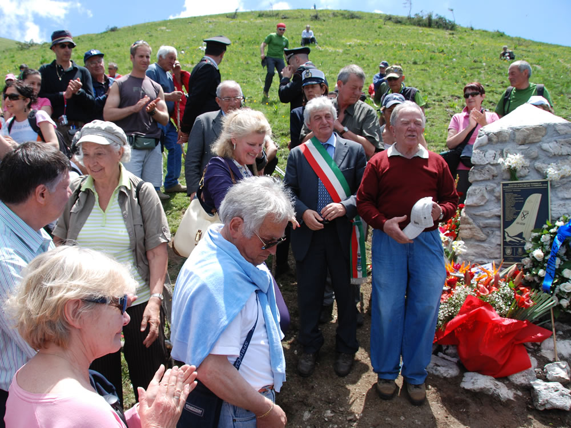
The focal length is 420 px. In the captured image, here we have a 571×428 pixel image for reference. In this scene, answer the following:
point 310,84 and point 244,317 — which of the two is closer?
point 244,317

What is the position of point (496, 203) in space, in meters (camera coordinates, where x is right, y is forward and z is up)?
(2.31, 4.55, 0.12)

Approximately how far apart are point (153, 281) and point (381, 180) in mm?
1854

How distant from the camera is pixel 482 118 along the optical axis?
5031mm

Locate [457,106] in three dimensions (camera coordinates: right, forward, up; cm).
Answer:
(514, 1245, 323)

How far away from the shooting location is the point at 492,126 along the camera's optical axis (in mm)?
4609

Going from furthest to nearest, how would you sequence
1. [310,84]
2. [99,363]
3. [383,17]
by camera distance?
[383,17] → [310,84] → [99,363]

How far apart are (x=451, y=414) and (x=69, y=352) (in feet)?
9.62

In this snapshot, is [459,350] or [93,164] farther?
[459,350]

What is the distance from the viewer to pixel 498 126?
458 centimetres

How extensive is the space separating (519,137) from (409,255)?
2263mm

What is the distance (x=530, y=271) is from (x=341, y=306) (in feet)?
6.95

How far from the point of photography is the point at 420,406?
3.29 metres

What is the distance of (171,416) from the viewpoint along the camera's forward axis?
1572mm

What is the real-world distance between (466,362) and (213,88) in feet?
13.0

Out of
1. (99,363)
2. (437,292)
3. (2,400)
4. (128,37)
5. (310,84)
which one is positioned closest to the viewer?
(2,400)

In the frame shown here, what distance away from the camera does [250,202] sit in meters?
1.96

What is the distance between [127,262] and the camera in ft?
8.70

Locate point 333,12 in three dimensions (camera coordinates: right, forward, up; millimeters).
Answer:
(5305, 45656, 22191)

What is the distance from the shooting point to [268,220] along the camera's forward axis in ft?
6.44

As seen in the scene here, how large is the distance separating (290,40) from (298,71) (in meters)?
22.1

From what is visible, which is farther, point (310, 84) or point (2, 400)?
point (310, 84)

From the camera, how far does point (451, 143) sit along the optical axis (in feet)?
17.6
